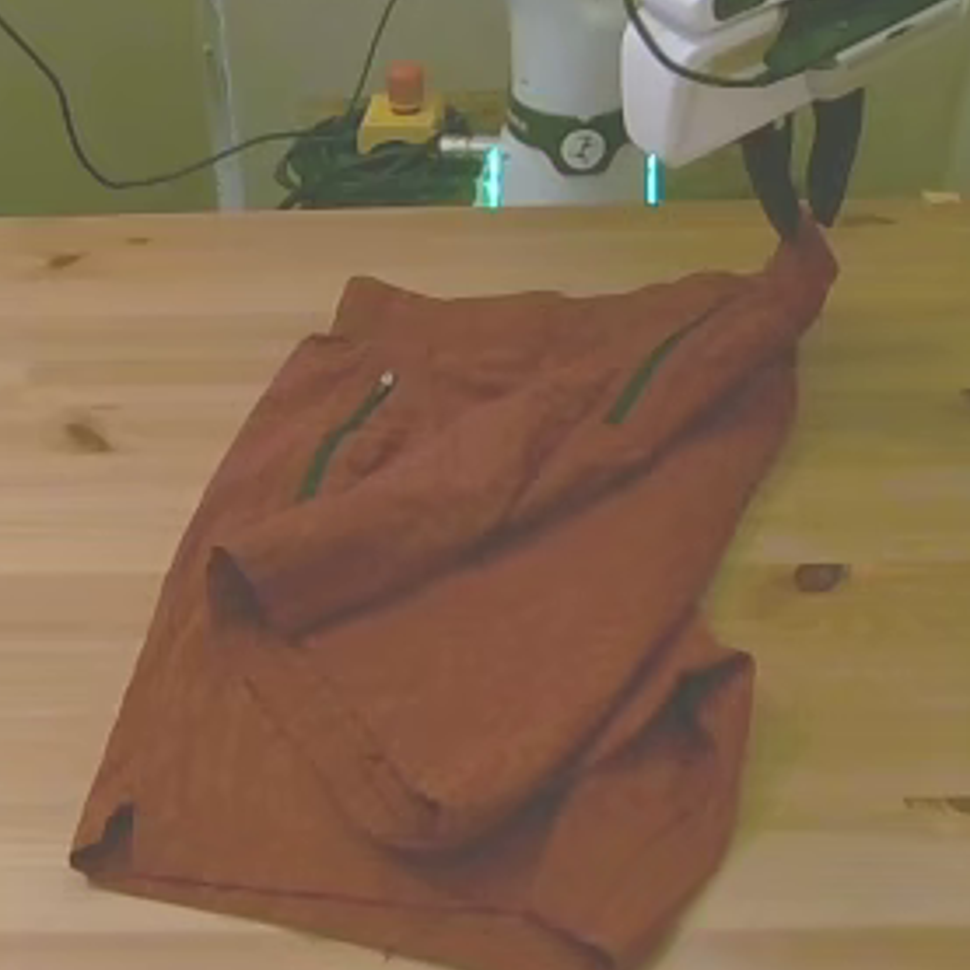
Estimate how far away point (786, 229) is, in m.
0.776
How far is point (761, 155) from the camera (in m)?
0.744
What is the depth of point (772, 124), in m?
0.718
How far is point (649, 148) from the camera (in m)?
0.689
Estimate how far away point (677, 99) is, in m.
0.663
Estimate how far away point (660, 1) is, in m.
0.643
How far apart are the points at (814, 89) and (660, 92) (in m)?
0.101
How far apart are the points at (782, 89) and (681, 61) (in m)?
0.079
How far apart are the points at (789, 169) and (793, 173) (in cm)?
0.4
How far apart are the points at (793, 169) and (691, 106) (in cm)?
10.0
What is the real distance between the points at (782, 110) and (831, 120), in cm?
4.6
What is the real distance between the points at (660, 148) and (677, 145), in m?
0.010
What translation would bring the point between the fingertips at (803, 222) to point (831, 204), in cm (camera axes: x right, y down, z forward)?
1.1, -0.9, -1.4
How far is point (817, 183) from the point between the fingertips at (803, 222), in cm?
2.7
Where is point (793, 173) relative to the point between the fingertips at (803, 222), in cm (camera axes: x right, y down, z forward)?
-1.9, -2.4, -4.2
